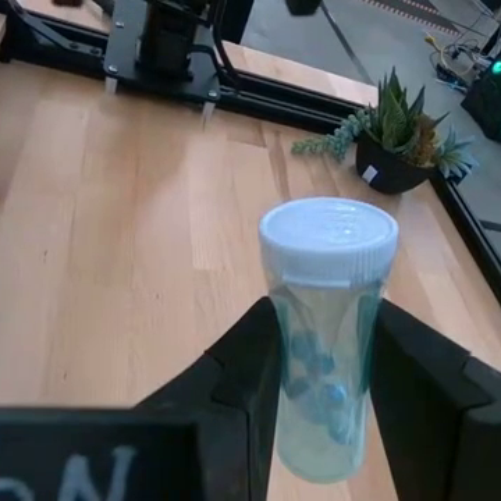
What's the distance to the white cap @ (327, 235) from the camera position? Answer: roughly 83 mm
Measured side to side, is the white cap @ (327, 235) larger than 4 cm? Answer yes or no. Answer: no
